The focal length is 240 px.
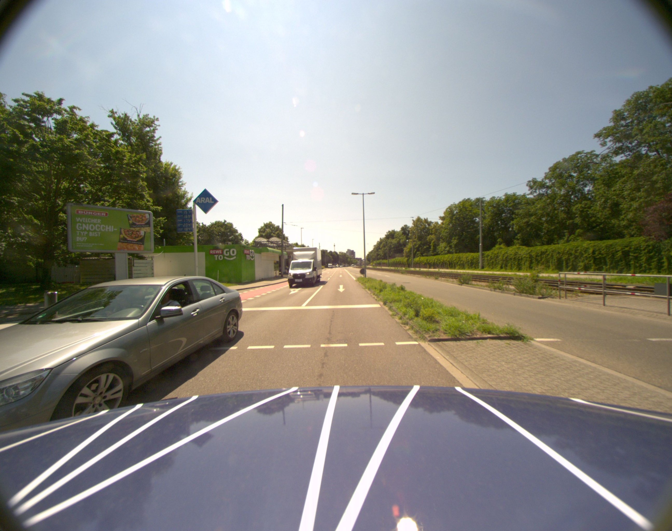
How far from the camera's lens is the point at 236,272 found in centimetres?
2296

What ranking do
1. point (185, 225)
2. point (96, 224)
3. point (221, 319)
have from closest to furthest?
point (221, 319) < point (96, 224) < point (185, 225)

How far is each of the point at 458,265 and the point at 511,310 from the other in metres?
38.2

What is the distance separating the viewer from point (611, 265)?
1888cm

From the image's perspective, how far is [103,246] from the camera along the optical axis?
47.8ft

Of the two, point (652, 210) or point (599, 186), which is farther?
point (599, 186)

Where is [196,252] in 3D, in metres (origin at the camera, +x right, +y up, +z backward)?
(-11.66, 1.25, -19.47)

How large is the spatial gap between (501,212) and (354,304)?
44.7 metres

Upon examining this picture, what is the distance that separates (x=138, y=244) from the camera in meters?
15.7

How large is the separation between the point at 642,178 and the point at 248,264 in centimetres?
4042

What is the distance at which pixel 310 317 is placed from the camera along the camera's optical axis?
7.70m

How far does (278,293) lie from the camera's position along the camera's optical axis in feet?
50.2

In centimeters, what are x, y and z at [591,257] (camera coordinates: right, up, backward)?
(2182, 92, -2025)

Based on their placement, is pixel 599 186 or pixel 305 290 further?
pixel 599 186

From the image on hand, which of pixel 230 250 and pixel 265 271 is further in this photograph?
pixel 265 271

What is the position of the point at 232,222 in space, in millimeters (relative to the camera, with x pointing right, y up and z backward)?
(-32496, 14025, -73130)

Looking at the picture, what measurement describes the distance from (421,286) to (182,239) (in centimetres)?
3420

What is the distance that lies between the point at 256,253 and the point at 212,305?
23277mm

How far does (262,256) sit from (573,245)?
32.3 m

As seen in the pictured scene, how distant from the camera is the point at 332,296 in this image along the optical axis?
12491mm

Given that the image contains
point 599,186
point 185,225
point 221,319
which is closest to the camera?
point 221,319

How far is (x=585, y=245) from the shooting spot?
20.8m

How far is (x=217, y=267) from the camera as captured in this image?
22995 millimetres
